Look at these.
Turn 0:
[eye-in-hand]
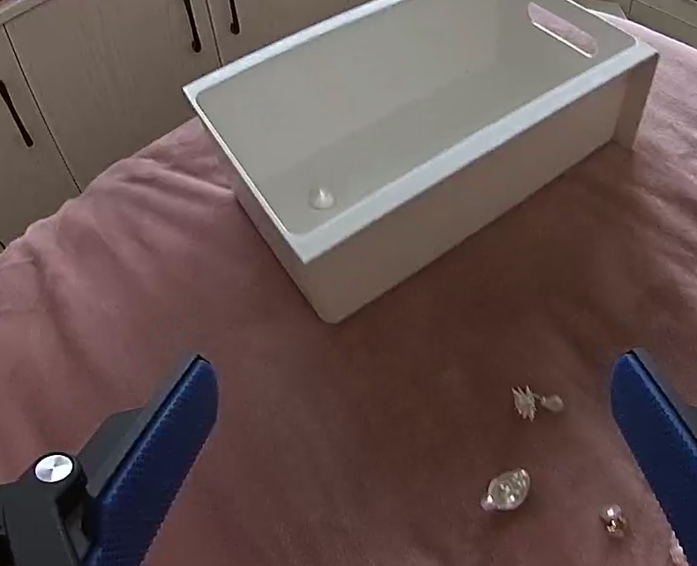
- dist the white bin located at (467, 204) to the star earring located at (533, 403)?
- About 129 mm.
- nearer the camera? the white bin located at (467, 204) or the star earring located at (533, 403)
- The star earring.
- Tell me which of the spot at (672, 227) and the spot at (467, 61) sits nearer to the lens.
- The spot at (672, 227).
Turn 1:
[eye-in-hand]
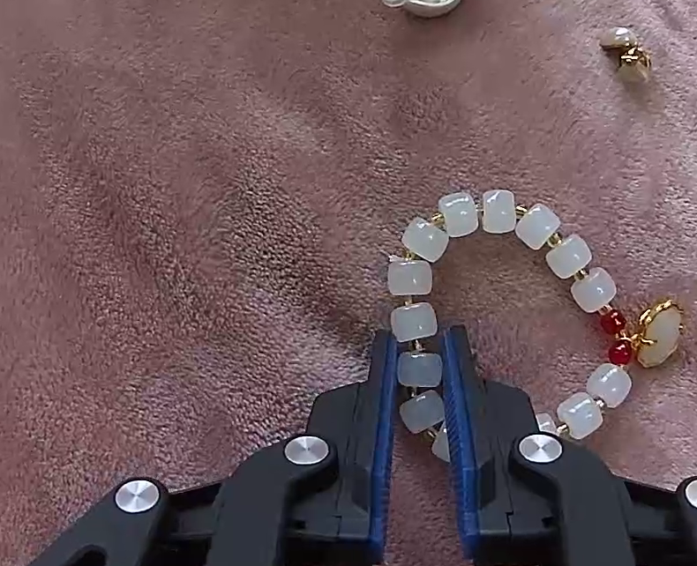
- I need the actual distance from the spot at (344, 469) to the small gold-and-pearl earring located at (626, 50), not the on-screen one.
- About 137 mm.
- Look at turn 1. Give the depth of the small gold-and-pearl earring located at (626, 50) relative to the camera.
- About 133 mm.
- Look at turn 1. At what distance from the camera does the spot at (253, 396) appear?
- About 121 mm.
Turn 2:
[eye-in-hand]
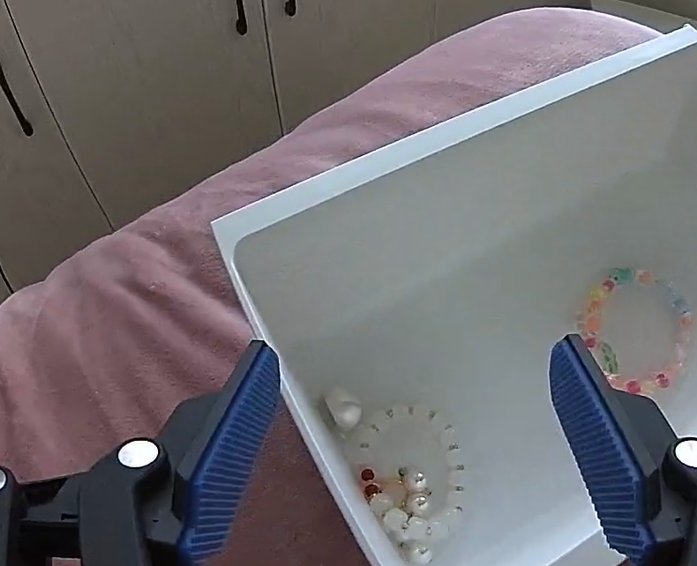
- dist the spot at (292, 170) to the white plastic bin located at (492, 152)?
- About 167 mm.
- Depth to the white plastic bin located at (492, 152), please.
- About 234 mm.
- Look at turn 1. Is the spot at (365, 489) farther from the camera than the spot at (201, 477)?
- No.
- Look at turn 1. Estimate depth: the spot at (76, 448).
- About 117 mm.
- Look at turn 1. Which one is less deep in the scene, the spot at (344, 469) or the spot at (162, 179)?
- The spot at (344, 469).
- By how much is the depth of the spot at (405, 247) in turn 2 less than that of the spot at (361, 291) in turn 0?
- 71 mm.
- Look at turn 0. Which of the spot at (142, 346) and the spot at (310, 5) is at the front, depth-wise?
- The spot at (142, 346).
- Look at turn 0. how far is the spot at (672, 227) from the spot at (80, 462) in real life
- About 390 mm.
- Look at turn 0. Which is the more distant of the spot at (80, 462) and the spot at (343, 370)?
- The spot at (343, 370).
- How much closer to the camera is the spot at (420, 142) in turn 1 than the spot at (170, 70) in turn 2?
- 594 mm.
